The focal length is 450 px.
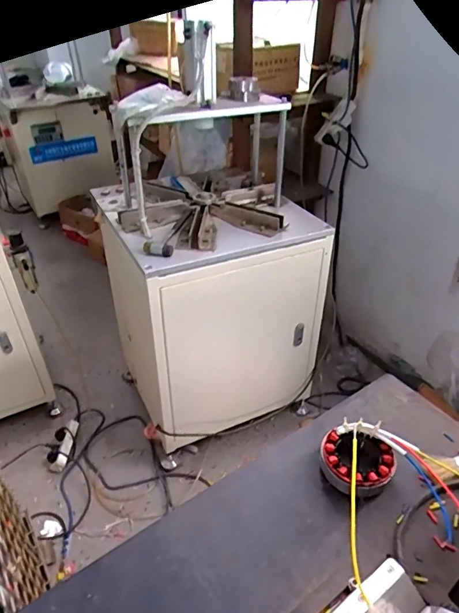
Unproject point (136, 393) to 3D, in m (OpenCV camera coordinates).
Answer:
(-0.347, 0.326, 1.662)

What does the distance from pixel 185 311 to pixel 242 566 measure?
2.352 ft

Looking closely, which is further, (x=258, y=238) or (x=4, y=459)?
(x=4, y=459)

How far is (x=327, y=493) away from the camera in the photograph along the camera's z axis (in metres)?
0.541

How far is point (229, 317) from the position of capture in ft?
3.971

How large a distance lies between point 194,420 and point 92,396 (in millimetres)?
484

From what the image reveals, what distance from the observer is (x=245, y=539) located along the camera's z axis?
0.505 metres

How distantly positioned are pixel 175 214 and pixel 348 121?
2.530 ft

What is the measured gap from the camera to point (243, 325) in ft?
4.104

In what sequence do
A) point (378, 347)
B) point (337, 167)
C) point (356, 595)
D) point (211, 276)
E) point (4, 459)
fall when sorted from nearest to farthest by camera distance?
1. point (356, 595)
2. point (211, 276)
3. point (4, 459)
4. point (337, 167)
5. point (378, 347)

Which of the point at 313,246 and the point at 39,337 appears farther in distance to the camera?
the point at 39,337

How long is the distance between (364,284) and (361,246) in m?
0.162

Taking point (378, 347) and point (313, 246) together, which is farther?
point (378, 347)

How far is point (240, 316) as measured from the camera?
4.022 ft

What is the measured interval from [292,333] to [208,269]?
39.3 centimetres

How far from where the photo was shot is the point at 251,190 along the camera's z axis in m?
1.384

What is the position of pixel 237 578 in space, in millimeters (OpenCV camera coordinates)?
(9, 286, 468)

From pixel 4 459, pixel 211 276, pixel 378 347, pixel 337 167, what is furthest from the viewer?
pixel 378 347

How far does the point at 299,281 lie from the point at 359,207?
70.5 centimetres

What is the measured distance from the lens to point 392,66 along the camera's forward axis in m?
1.443

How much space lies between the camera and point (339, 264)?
1927 mm

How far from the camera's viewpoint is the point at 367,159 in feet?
5.410

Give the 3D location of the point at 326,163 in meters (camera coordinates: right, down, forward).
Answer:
(0.359, -0.528, 1.649)
